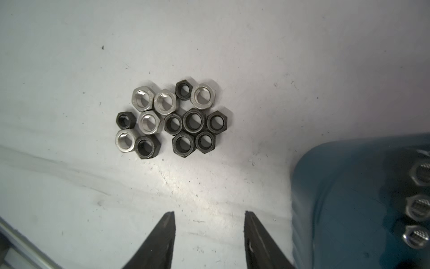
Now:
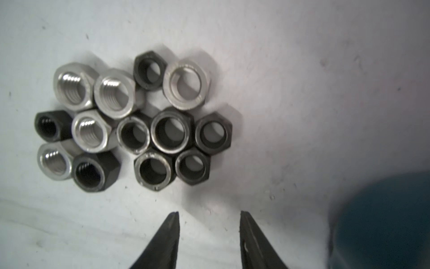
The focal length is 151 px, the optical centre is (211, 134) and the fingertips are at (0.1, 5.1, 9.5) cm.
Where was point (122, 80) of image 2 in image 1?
[169, 95]
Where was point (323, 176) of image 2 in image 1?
[283, 149]
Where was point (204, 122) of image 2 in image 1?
[212, 116]
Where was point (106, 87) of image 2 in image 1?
[160, 98]
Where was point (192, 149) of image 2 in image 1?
[205, 131]
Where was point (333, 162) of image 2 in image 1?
[288, 140]
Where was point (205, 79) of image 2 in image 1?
[213, 93]
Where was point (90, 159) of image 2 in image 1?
[147, 138]
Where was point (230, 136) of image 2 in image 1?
[226, 124]
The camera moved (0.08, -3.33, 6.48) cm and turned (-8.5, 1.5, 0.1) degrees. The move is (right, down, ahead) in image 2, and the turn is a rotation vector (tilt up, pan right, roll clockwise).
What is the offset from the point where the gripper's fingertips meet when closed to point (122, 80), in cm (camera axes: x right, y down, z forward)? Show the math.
In image 1: (169, 95)
Lens distortion: small
With the camera's turn undone = (169, 95) rotated by (8.5, -1.5, -0.1) degrees = (162, 70)
Disparity in x = 162 - 122 = 40 px
Pixels from centre = 162 - 211 = -49 px
Depth = (focal length * move right - pixels from centre * move ahead) / disparity = (151 * 0.08 - (-49) * 6.48) / 40 = (12.08 - (-317.52)) / 40 = 329.6 / 40 = 8.2 cm
Right of the camera ~ -4.9 cm
Down from the camera ~ -2.7 cm
From the fingertips = (right, down, depth) - fingertips = (-4.9, -2.7, 8.2) - (0.1, 5.1, 9.5) = (-5.0, -7.8, -1.3) cm
Is that point where the fingertips would close? no
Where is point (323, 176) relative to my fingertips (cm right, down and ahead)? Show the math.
In image 1: (283, 149)
Lens distortion: small
With the camera's turn undone = (283, 149) rotated by (8.5, -1.5, -0.1) degrees = (278, 126)
Disparity in y = 126 - 176 = -50 px
Pixels from centre = 126 - 134 = -8 px
Depth = (focal length * move down - pixels from centre * move ahead) / disparity = (151 * (-3.33) - (-8) * 6.48) / (-50) = (-502.83 - (-51.84)) / (-50) = -450.99 / (-50) = 9.0 cm
Right of the camera ~ 6.7 cm
Down from the camera ~ 2.3 cm
From the fingertips = (right, down, depth) - fingertips = (6.7, 2.3, 9.0) - (0.1, 5.1, 9.5) = (6.6, -2.8, -0.5) cm
Is that point where the fingertips would close? no
